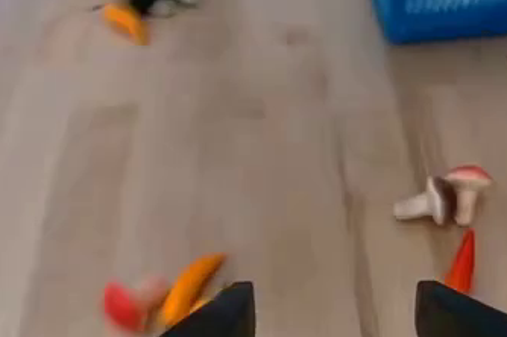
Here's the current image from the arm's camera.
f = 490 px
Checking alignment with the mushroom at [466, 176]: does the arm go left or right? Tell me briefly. Should be right.
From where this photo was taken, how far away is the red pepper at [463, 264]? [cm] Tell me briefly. The camera is 27.3 cm from the red pepper at [463, 264].
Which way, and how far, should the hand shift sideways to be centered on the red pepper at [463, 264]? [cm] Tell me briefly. It comes to 8.5 cm to the right.
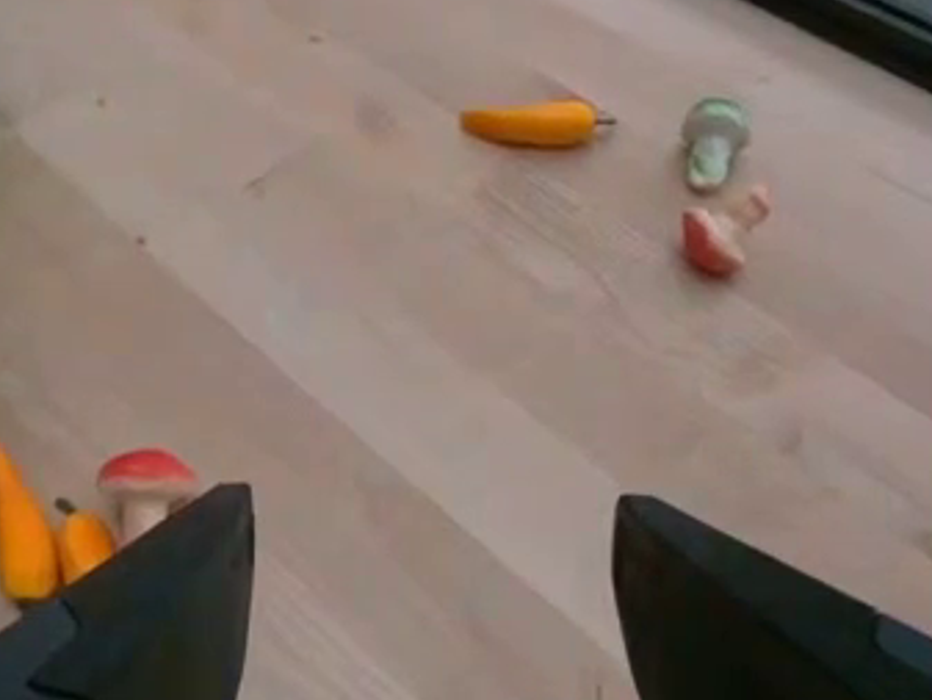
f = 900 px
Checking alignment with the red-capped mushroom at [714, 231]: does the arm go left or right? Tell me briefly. Should be right.
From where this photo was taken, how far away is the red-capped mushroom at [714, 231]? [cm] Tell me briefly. The camera is 32.2 cm from the red-capped mushroom at [714, 231].
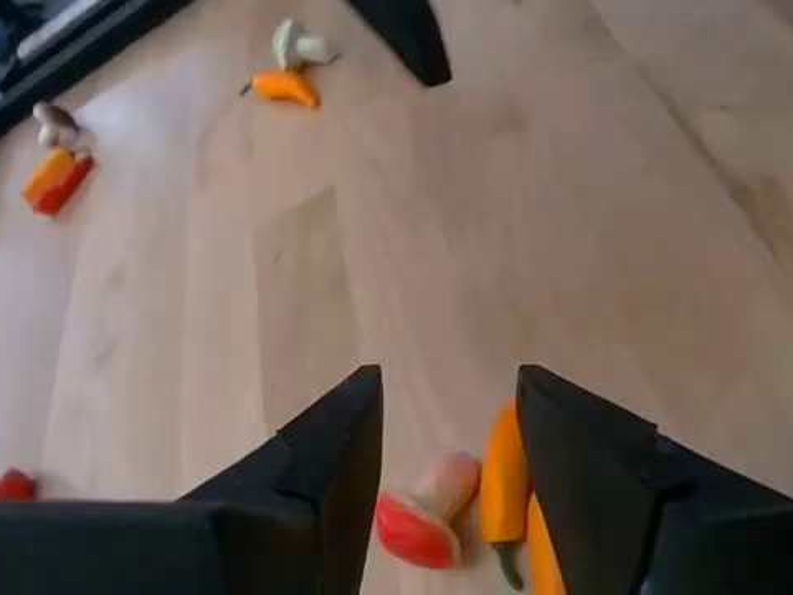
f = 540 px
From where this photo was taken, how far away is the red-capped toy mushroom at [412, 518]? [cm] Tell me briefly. The camera is 14.7 cm from the red-capped toy mushroom at [412, 518].
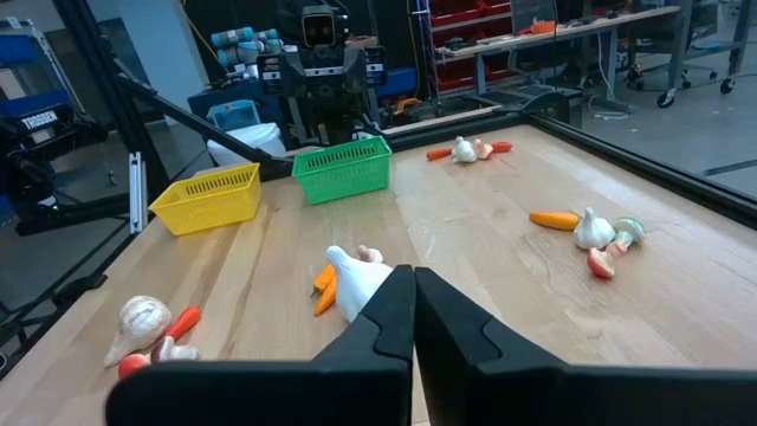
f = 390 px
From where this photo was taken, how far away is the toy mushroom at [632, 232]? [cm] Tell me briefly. The camera is 35.2 cm from the toy mushroom at [632, 232].
